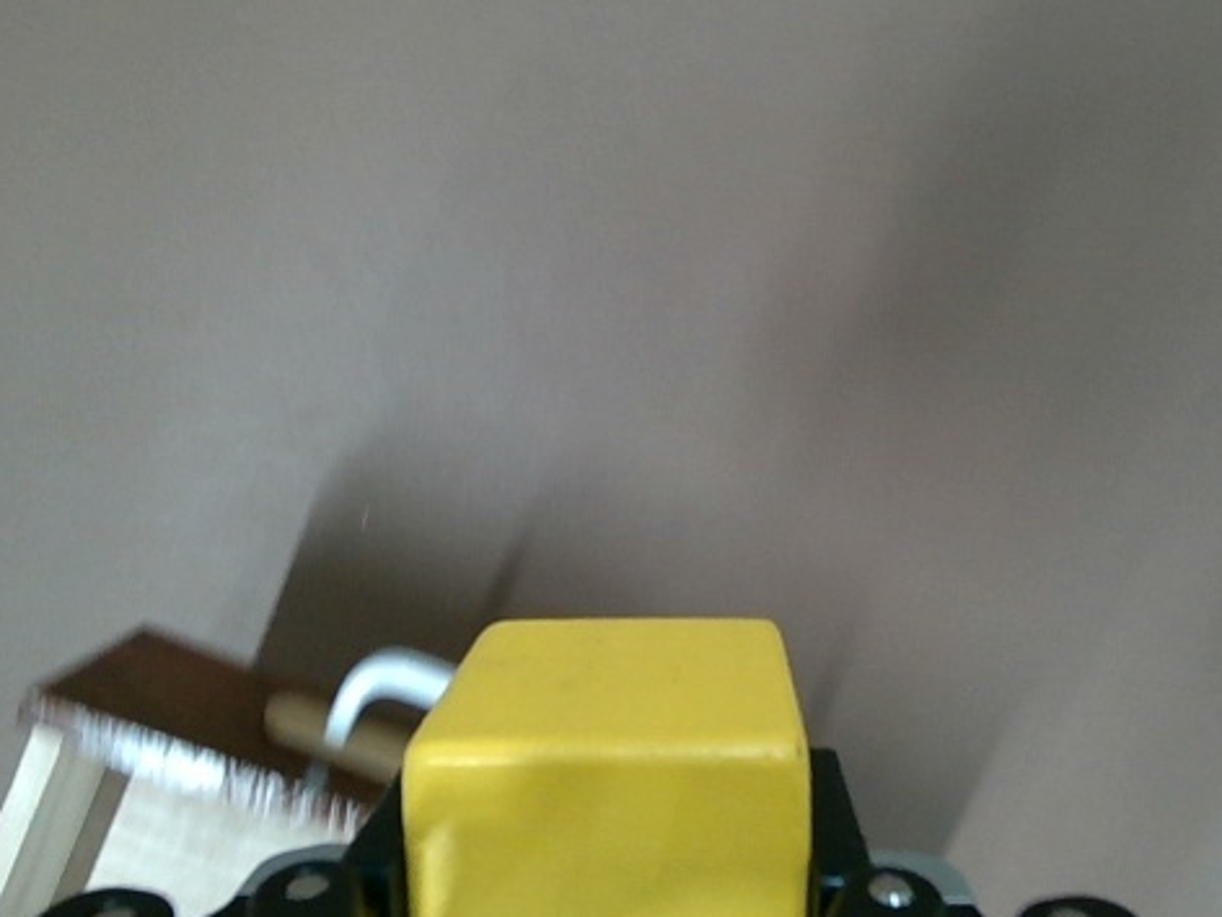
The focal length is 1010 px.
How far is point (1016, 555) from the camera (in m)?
0.497
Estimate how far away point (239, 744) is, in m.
0.310
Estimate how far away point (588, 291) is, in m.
0.465
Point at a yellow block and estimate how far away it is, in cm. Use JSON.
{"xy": [607, 786], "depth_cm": 11.7}
